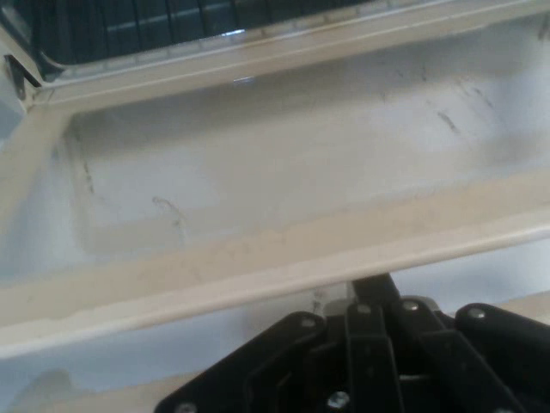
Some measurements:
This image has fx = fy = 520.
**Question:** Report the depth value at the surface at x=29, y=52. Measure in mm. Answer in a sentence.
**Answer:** The depth of the surface at x=29, y=52 is 353 mm.

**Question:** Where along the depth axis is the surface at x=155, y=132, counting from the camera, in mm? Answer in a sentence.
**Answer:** The surface at x=155, y=132 lies at roughly 397 mm from the camera.

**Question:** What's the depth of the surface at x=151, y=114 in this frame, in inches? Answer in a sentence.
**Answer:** From the lens, the surface at x=151, y=114 is about 15.8 in away.

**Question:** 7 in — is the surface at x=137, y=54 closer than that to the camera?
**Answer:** Nope

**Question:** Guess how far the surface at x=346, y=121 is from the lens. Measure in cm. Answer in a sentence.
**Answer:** Relative to the camera, the surface at x=346, y=121 sits at a depth of 38.5 cm.

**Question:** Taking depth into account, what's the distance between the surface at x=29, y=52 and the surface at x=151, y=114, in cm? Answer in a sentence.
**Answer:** The surface at x=29, y=52 and the surface at x=151, y=114 are 9.1 cm apart.

